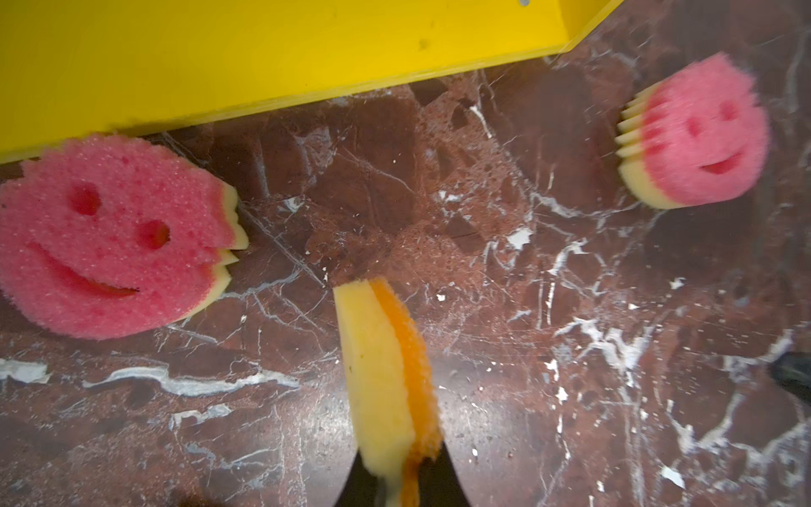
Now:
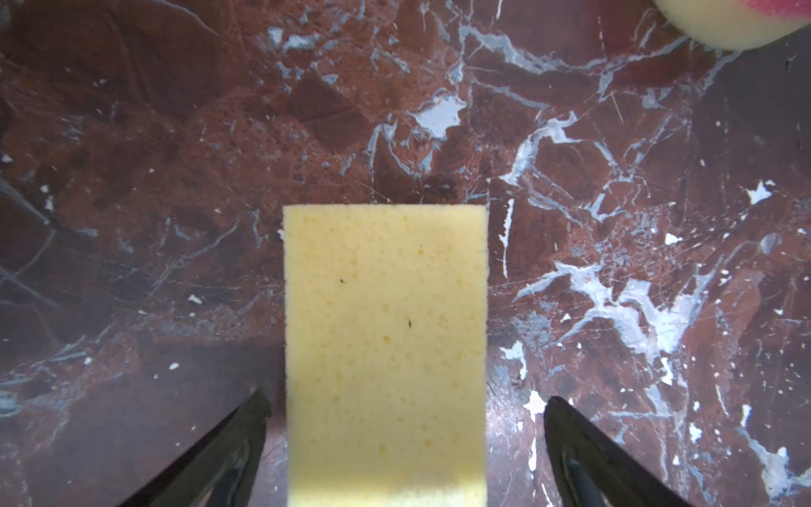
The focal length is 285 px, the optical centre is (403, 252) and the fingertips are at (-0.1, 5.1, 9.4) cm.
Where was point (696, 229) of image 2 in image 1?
[645, 301]
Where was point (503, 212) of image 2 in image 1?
[548, 289]
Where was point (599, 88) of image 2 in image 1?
[597, 226]
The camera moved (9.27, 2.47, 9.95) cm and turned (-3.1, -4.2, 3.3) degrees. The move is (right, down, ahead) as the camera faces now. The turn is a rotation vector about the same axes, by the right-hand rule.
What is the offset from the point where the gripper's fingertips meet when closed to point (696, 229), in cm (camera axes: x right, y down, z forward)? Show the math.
Same point in image 1: (645, 301)
Lens distortion: small, but non-square pixels can throw off triangulation
Estimated depth ≈ 13.3 cm
Right of the camera = (x - centre x) · depth / focal length = (696 - 403) · 13.3 / 285 = 13.7 cm
Down from the camera = (y - centre y) · depth / focal length = (229 - 252) · 13.3 / 285 = -1.1 cm
From the fingertips = (right, down, depth) - fingertips = (13.7, -1.1, 13.3) - (-0.1, 5.1, 9.4) = (13.8, -6.2, 3.9) cm
Between the fingers? no
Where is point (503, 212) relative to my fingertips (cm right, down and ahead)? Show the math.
Same point in image 1: (548, 289)
Lens distortion: small
With the camera's turn undone = (548, 289) rotated by (3.1, 4.2, -3.3) degrees = (576, 265)
Shift in x = 576 - 503 = 73 px
Pixels from centre = 576 - 403 = 173 px
Depth = (focal length · move right - pixels from centre · move ahead) / shift = (285 · 9.27 - 173 · 9.95) / 73 = (2641.95 - 1721.35) / 73 = 920.6 / 73 = 12.6 cm
Right of the camera = (x - centre x) · depth / focal length = (503 - 403) · 12.6 / 285 = 4.4 cm
Down from the camera = (y - centre y) · depth / focal length = (212 - 252) · 12.6 / 285 = -1.8 cm
From the fingertips = (right, down, depth) - fingertips = (4.4, -1.8, 12.6) - (-0.1, 5.1, 9.4) = (4.5, -6.9, 3.2) cm
Between the fingers? no
